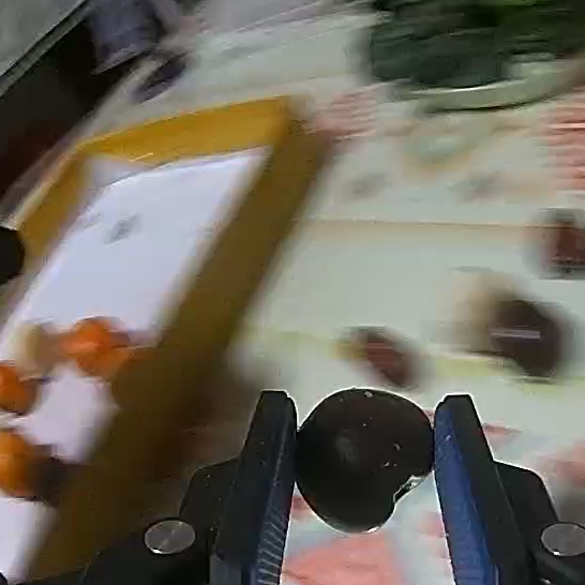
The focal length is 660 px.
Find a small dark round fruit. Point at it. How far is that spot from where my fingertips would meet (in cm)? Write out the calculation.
Where the fingertips would meet: pixel (362, 422), depth ≈ 12.9 cm
Small dark round fruit: pixel (364, 461), depth ≈ 11.0 cm
Ahead = object depth - fingertip depth = 11.0 - 12.9 = -1.9 cm
Right of the fingertips ≈ 0.0 cm
Down from the fingertips ≈ 0.2 cm
Straight-line distance = √(ahead² + right² + down²) = √((-1.9)² + 0.0² + 0.2²) = 1.9 cm
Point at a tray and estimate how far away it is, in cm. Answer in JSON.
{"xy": [259, 252], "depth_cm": 34.5}
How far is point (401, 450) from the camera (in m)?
0.112
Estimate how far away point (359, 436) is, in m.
0.112
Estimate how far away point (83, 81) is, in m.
1.931
